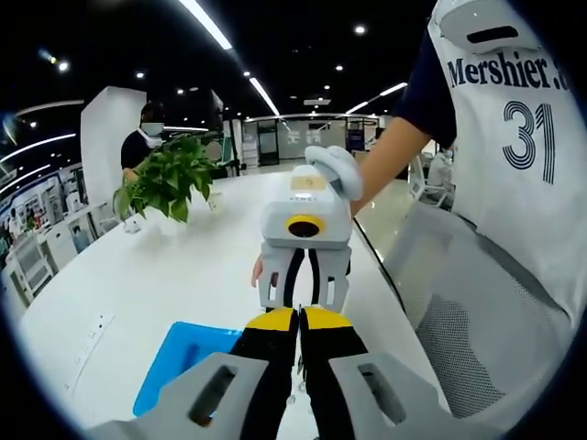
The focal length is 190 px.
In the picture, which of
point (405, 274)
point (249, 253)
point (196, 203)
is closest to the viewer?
point (405, 274)

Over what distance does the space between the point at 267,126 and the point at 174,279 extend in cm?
540.2

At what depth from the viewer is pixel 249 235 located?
576 mm

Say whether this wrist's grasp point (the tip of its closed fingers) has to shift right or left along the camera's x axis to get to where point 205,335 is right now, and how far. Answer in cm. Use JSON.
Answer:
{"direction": "left", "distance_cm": 12.2}

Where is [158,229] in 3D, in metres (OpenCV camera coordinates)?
(-0.571, 0.036, 0.659)

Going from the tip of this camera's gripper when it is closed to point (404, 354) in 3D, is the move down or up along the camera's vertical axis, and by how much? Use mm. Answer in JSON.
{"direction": "down", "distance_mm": 127}

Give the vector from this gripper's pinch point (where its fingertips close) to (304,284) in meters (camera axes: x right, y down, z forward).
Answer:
(0.015, 0.065, 0.244)

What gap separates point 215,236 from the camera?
0.58 metres

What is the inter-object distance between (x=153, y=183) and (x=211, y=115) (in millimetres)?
1399

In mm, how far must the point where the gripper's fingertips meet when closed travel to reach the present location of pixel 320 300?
56

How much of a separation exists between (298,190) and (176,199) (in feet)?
1.72

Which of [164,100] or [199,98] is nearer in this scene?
[164,100]

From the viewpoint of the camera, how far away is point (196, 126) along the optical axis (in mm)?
4205

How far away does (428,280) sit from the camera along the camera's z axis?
28.0 cm

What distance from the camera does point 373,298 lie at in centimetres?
30.4

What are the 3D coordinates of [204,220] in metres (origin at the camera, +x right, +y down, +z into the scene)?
(-0.361, -0.002, 0.716)

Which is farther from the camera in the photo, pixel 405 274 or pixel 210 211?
pixel 210 211

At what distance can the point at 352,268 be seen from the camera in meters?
0.39

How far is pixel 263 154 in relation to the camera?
17.070 feet

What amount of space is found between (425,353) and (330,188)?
0.871 ft

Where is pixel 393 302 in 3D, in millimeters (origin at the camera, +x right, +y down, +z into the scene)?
(171, 142, 287)

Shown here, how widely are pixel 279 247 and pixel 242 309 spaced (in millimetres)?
189

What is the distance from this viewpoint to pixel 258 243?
52.5 cm

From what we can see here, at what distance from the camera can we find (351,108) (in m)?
4.88

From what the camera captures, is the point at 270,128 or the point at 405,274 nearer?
the point at 405,274

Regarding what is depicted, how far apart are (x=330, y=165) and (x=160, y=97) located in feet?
14.31

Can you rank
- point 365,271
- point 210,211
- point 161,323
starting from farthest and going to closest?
point 210,211, point 365,271, point 161,323
